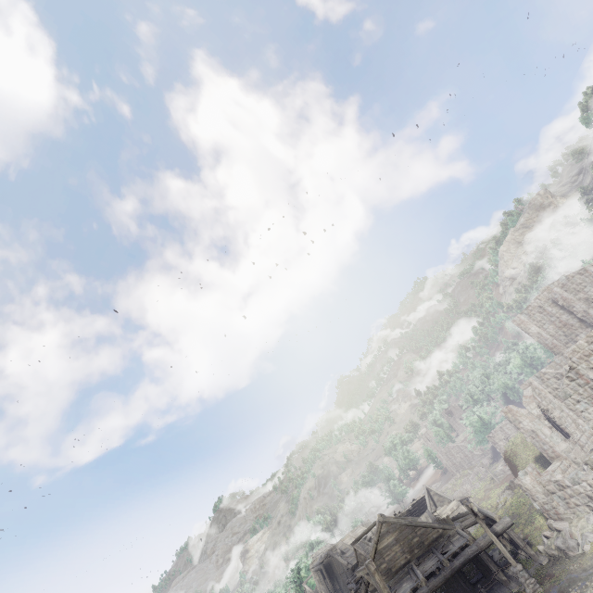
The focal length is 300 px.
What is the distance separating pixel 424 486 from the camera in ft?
149

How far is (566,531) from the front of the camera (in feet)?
58.4

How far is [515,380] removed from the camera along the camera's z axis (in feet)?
224

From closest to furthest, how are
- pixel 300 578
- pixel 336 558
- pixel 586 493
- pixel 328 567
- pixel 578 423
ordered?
pixel 586 493 < pixel 578 423 < pixel 336 558 < pixel 328 567 < pixel 300 578

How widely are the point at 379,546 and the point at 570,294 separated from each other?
31.9 metres

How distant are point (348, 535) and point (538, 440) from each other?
42.5m

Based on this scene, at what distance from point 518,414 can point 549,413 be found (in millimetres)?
4094

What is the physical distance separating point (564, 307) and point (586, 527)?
2330cm

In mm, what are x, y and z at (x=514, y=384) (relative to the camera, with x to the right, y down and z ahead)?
(50458, 20247, 68562)

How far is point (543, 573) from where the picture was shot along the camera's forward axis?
1714 centimetres

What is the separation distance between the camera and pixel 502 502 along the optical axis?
100 ft

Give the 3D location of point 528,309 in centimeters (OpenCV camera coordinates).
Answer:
(2803, 151, 3581)

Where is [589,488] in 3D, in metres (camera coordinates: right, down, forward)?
(17.54, 11.50, 17.73)

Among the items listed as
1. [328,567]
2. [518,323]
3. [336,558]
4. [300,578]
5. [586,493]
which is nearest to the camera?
[586,493]

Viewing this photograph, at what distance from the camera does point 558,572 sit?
16.5 meters

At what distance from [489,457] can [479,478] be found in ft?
21.3

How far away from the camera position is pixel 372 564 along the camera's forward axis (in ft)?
36.7

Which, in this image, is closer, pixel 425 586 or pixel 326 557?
pixel 425 586

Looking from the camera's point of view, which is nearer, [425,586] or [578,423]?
[425,586]

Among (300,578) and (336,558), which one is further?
(300,578)

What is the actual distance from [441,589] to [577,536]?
1320 centimetres

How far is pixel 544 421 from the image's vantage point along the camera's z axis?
24.9 metres

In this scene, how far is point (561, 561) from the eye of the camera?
56.9 feet
